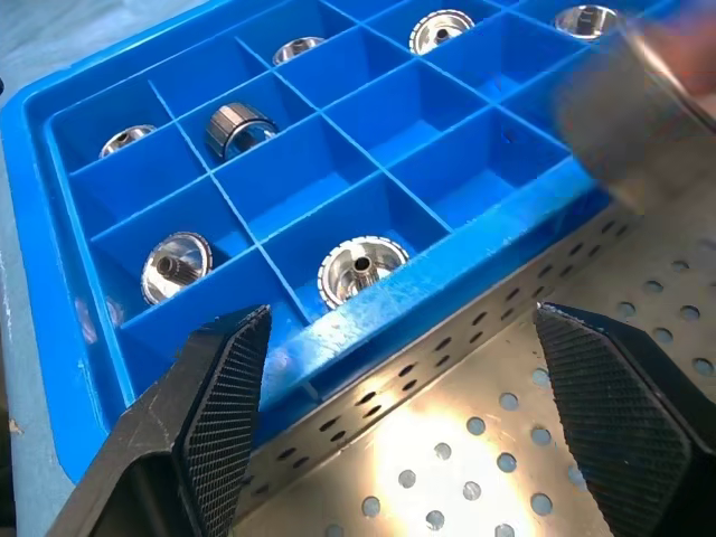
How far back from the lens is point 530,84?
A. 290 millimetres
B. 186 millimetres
B
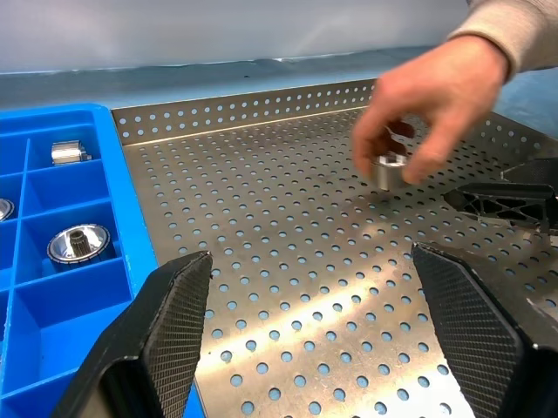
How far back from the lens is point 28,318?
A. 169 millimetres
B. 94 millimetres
A
